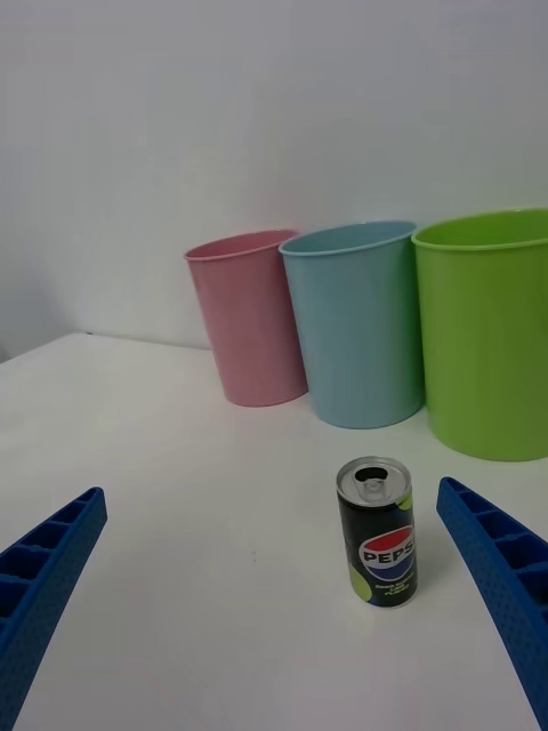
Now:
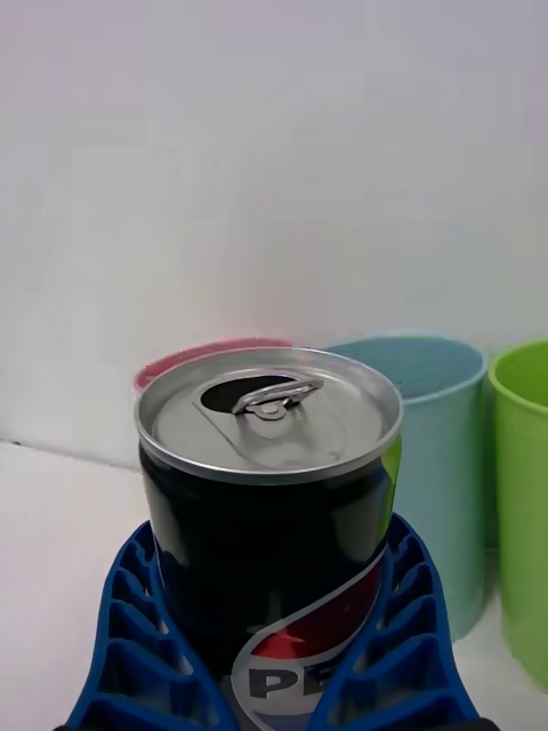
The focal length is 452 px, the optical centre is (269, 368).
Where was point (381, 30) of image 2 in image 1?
out of view
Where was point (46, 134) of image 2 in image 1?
[109, 69]
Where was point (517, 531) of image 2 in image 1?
[423, 337]
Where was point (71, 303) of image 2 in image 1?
[131, 210]
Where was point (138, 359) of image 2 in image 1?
[184, 254]
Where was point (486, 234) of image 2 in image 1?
[430, 141]
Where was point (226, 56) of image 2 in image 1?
out of view
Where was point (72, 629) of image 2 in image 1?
[143, 427]
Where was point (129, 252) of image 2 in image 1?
[176, 166]
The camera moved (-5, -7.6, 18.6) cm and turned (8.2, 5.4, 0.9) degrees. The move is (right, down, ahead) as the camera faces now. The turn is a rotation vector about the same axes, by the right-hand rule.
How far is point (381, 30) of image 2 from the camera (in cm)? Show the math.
Match in image 1: out of view, so can't triangulate
Estimated depth ≈ 35.8 cm
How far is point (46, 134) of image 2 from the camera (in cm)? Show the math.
Match in image 1: (109, 69)
Lens distortion: too large to triangulate
Estimated depth ≈ 57.3 cm
